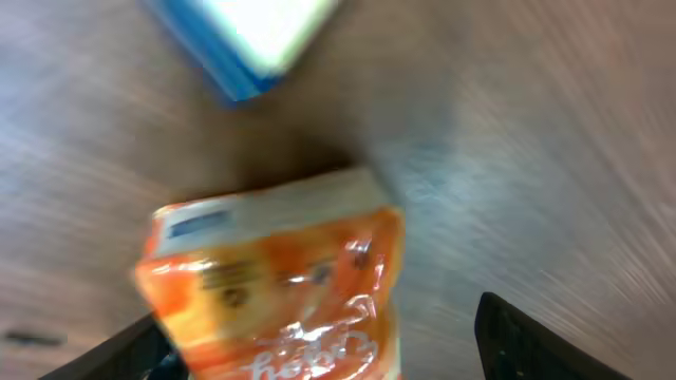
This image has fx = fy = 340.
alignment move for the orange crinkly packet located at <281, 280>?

0.4 inches to the left, then 1.0 inches up

